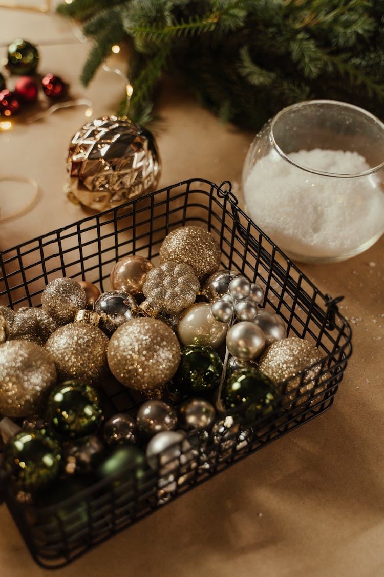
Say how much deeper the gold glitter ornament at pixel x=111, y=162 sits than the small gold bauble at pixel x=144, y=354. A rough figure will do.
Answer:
Estimated 17 centimeters.
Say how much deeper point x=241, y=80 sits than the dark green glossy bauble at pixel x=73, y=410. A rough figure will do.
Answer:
Estimated 34 centimeters.
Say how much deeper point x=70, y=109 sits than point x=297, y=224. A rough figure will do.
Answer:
Estimated 19 centimeters.
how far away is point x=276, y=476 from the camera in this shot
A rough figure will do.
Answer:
The depth is 60 centimeters.
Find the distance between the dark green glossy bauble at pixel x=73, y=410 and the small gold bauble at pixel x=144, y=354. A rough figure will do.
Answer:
Approximately 6 centimeters.
